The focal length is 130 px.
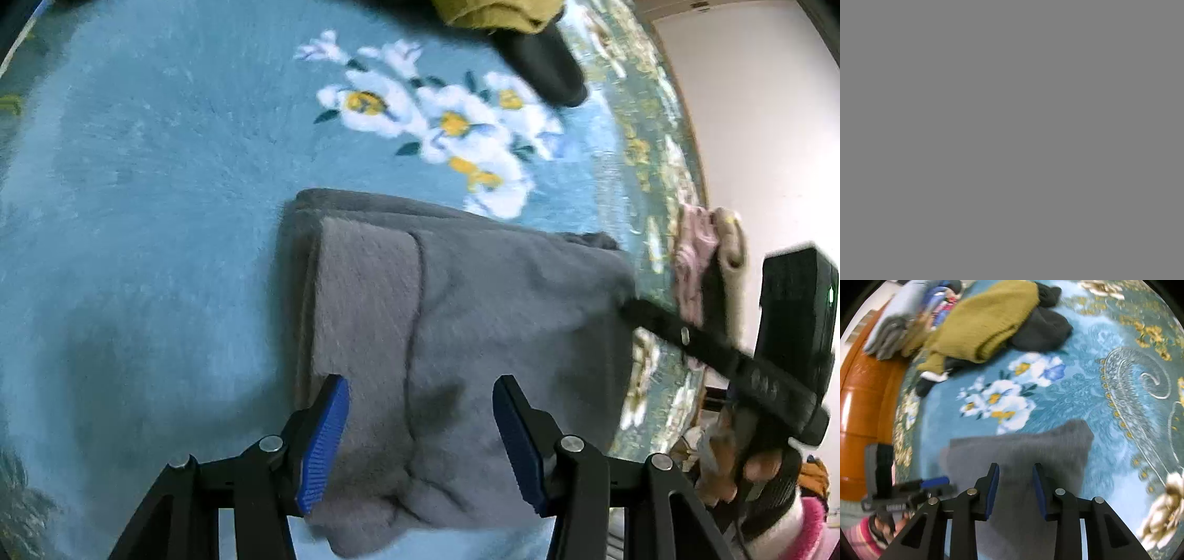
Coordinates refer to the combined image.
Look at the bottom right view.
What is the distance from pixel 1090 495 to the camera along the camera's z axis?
13.7 centimetres

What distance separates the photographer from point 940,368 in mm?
312

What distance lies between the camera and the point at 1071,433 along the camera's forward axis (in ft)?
0.529

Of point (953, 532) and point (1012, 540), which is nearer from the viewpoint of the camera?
point (953, 532)

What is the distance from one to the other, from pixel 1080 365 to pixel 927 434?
1.310ft

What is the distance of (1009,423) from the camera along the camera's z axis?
0.208 metres

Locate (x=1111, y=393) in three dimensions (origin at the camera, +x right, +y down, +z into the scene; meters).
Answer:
(0.135, -0.051, 0.140)

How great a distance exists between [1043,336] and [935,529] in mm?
263

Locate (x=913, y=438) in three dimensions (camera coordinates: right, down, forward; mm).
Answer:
(-368, 26, 377)

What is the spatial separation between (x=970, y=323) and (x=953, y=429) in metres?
0.237

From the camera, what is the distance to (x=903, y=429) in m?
0.446

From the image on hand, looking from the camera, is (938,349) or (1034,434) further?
(938,349)

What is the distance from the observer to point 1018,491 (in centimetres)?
17.8

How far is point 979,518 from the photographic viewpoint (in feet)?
0.208

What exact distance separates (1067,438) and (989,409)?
140 millimetres

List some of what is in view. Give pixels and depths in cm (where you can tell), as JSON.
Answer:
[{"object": "wooden headboard", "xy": [859, 409]}, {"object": "olive sweater", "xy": [988, 323], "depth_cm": 19.0}]

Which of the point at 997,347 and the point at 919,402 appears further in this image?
the point at 919,402

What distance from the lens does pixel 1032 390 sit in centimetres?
19.7
